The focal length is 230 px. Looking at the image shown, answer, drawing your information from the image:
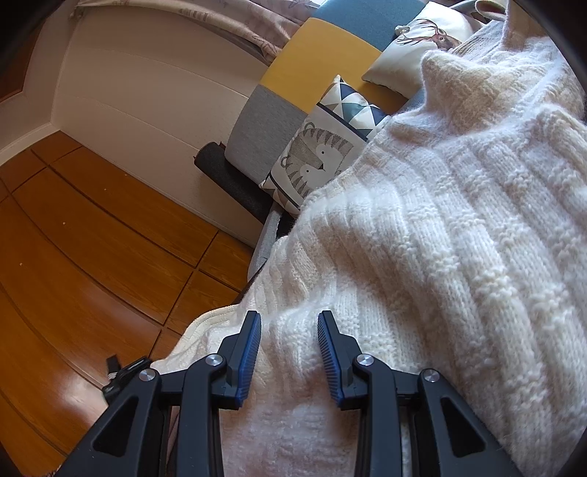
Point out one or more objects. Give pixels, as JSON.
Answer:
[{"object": "patchwork sofa", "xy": [315, 59]}]

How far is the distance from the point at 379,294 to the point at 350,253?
0.038 metres

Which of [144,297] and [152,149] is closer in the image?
[144,297]

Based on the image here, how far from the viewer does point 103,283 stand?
0.750m

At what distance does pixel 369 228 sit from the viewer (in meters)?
0.133

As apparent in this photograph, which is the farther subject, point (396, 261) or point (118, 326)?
point (118, 326)

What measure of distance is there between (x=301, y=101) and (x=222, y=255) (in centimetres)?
96.2

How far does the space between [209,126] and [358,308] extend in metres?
1.245

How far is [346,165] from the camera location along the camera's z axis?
2.128 feet

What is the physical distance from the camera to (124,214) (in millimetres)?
1020

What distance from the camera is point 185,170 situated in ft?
3.899

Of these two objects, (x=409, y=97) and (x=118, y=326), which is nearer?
(x=409, y=97)

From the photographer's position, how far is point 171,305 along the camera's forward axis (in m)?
0.933

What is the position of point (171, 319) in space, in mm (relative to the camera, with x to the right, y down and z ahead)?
(-543, 304, 894)

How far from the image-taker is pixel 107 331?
654 mm

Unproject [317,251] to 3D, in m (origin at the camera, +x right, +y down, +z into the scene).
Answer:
(0.022, -0.001, 0.176)

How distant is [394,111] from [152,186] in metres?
1.437

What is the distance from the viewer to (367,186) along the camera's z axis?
0.177 m
